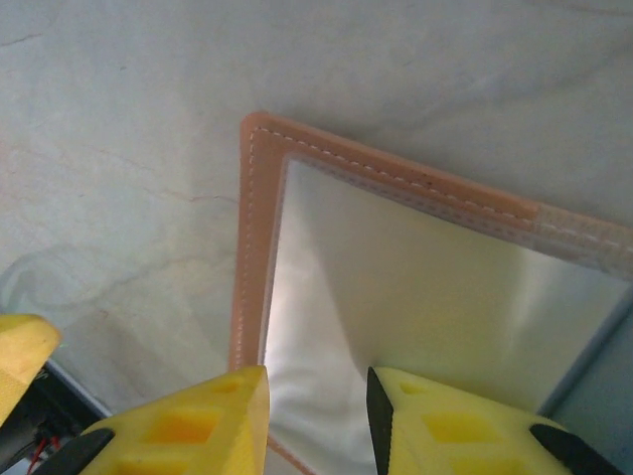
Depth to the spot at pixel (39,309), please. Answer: 8 inches.
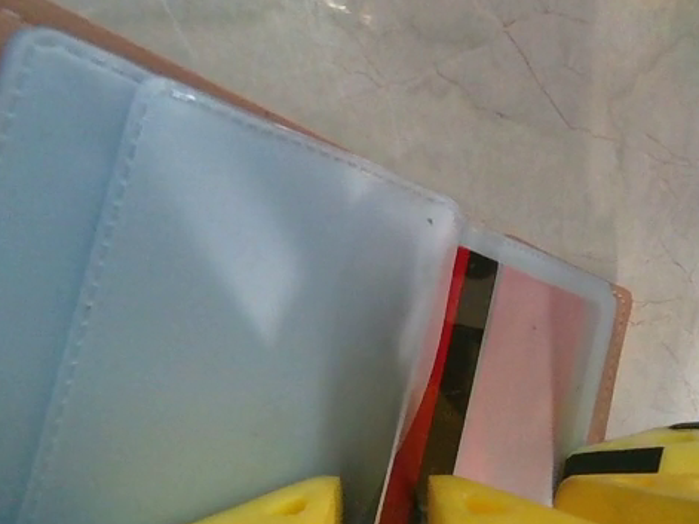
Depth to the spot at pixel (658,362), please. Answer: 7 inches.
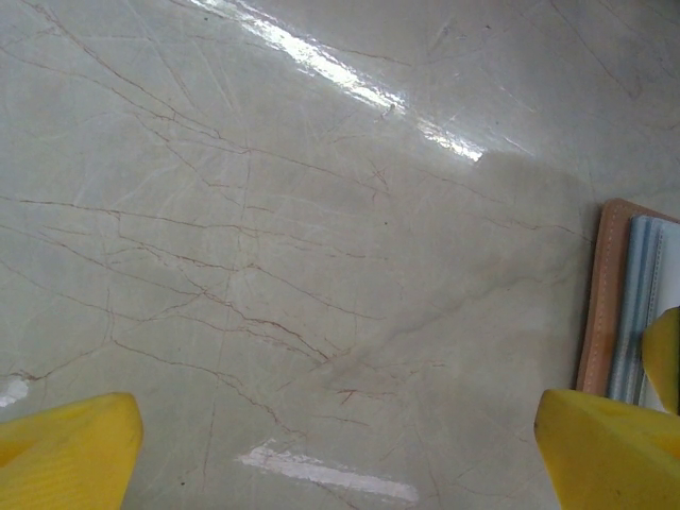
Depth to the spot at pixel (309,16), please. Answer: 5 inches.
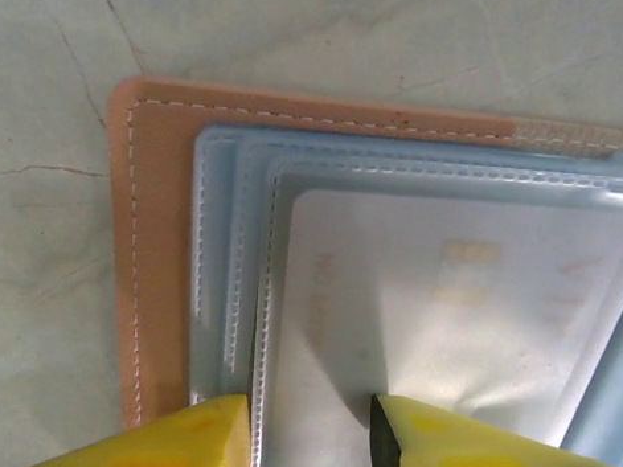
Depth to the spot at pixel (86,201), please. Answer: 3 inches.
